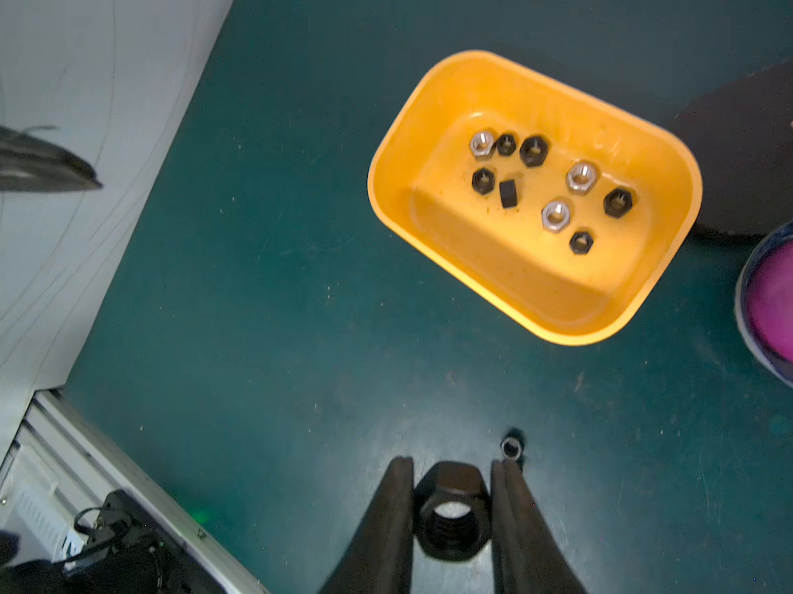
Pushing the silver nut located at (582,176) to the black nut located at (459,489) moves it, in depth from the camera, closer
Carrying the silver nut located at (582,176) to the black nut located at (459,489) means a horizontal move to the left in the frame.
In this shot, the vertical image direction of the silver nut located at (582,176) with respect to the black nut located at (459,489) is up.
